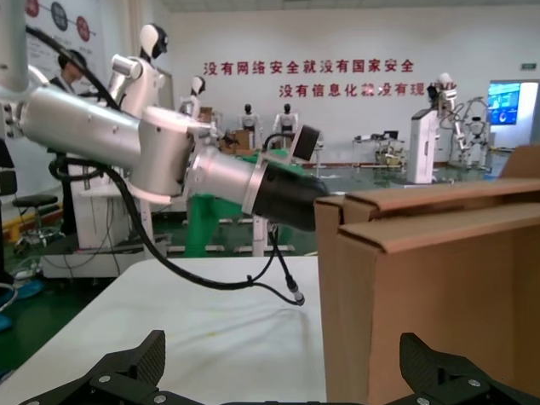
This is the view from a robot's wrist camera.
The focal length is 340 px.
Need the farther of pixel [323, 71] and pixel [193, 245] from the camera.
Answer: pixel [323, 71]
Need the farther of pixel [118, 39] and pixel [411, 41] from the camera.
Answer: pixel [411, 41]
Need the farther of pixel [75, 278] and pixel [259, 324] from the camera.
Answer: pixel [75, 278]
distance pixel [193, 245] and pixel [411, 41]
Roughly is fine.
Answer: 5.4 meters
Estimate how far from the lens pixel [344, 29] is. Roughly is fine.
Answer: 5.4 meters
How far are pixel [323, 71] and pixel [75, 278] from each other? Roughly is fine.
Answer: 4.8 meters
